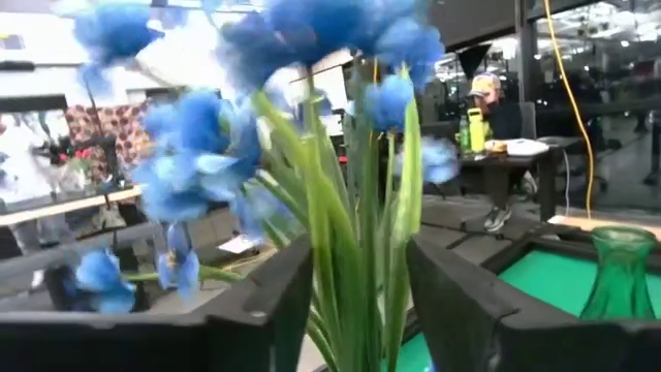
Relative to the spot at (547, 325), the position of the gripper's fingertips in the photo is higher.
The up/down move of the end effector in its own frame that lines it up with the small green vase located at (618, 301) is 4.2 inches down.
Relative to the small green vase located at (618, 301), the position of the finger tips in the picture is higher.
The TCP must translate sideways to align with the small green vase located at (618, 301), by 7.9 inches right.
